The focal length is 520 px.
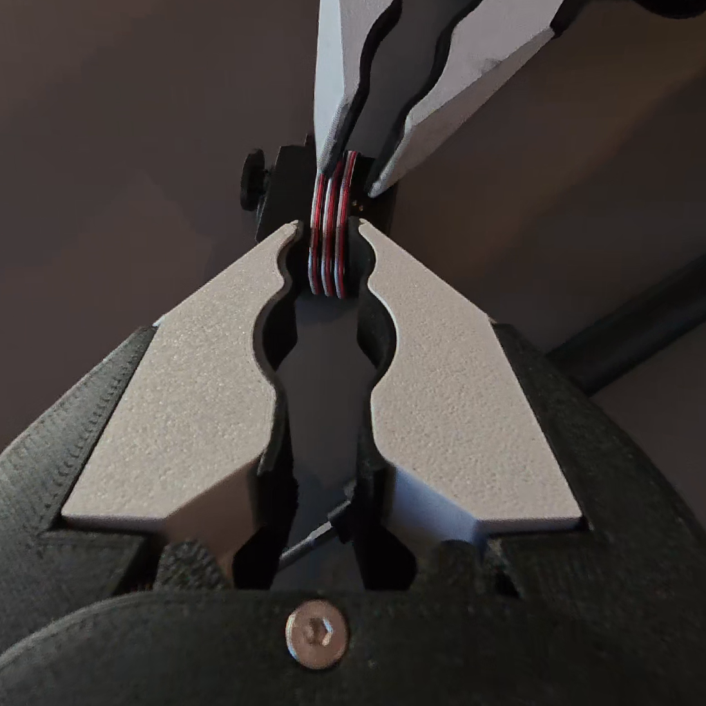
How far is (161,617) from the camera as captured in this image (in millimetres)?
56

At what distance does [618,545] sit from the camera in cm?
6.7

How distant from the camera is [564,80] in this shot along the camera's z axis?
0.19 metres

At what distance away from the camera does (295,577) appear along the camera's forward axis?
154mm

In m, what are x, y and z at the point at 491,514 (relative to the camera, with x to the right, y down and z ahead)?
(0.017, 0.018, 0.069)

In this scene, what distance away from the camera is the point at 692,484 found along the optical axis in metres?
0.16

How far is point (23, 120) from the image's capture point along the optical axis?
0.18 meters

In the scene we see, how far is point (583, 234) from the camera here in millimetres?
179

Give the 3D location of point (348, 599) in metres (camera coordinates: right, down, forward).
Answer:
(-0.001, 0.024, 0.057)

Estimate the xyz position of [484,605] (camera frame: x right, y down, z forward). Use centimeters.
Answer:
(1.3, 2.4, 5.8)

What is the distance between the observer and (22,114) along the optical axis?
0.18 meters

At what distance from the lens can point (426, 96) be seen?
0.13 m
